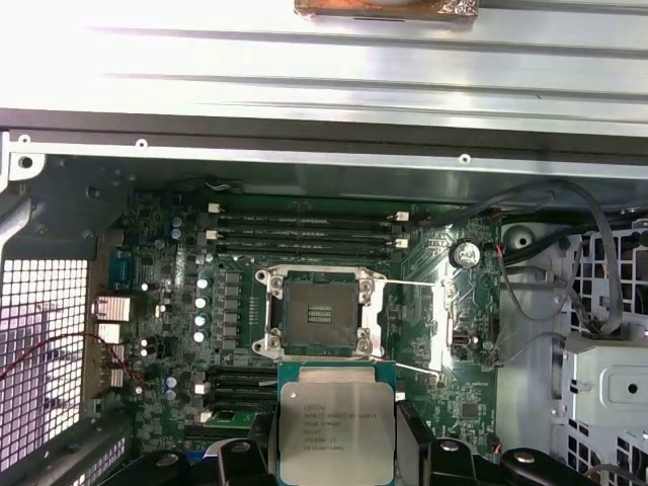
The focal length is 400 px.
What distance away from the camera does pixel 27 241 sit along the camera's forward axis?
21.0cm

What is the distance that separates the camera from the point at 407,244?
0.302 metres

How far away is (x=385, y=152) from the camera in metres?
0.170

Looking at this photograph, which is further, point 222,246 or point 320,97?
point 320,97

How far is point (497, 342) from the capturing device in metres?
0.299

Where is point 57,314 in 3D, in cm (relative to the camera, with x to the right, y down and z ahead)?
(-16.7, 4.2, 24.8)

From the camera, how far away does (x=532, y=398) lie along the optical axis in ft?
1.087

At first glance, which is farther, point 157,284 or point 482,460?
point 157,284

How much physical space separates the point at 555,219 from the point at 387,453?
27.9 centimetres

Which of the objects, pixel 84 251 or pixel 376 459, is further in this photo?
pixel 84 251

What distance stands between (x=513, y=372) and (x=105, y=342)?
322 millimetres

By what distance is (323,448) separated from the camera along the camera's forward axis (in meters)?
0.143

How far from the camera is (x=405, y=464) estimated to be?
126mm

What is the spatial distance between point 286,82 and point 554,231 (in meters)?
0.261

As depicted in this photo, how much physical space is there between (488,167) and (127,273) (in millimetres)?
269

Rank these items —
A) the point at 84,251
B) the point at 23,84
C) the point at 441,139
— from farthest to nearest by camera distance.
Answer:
the point at 23,84
the point at 84,251
the point at 441,139

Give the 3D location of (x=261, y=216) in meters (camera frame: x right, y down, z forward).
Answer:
(-0.049, -0.025, 0.316)

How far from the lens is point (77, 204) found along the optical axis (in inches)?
8.68

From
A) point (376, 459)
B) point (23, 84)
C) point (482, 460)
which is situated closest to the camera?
point (482, 460)

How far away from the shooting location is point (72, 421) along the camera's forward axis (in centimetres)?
26.8

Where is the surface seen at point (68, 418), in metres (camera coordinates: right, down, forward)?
(-0.170, 0.113, 0.263)

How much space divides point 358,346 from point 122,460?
195 mm

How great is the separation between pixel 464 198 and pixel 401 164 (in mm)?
143
